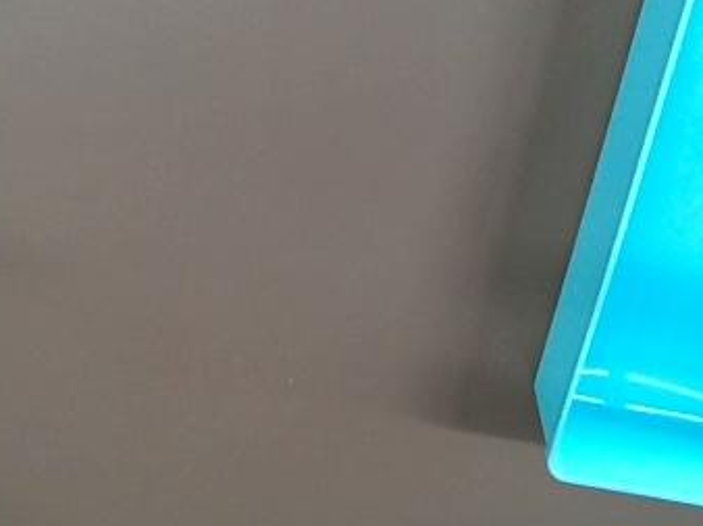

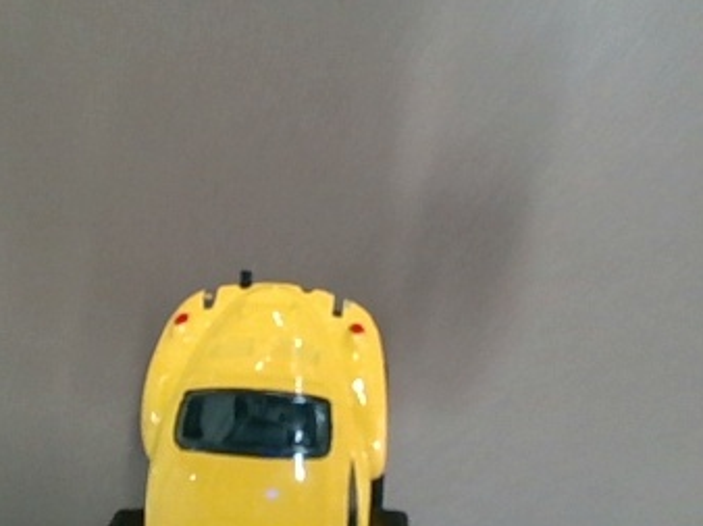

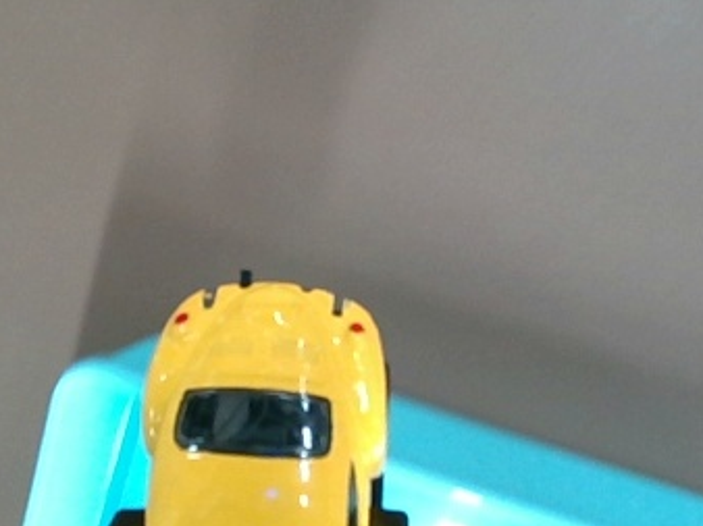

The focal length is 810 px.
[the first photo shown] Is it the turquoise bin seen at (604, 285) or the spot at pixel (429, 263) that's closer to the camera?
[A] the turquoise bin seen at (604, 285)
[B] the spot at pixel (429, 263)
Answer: A
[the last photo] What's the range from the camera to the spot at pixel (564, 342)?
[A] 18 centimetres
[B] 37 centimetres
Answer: B
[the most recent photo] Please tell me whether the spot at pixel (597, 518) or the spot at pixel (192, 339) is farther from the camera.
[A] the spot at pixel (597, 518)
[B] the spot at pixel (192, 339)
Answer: A
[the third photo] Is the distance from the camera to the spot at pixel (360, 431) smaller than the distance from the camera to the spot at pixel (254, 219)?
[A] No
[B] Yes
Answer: B
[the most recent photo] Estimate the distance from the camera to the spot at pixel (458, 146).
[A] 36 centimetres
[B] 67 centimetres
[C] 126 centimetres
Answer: A
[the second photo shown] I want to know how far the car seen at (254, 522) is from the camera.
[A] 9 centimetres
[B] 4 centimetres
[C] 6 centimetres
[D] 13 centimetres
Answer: D
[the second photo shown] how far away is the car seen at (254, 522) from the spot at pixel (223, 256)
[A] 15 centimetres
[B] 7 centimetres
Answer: B
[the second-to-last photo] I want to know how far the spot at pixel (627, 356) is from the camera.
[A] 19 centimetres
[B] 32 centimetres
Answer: A
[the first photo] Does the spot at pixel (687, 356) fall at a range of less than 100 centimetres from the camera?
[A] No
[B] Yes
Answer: B
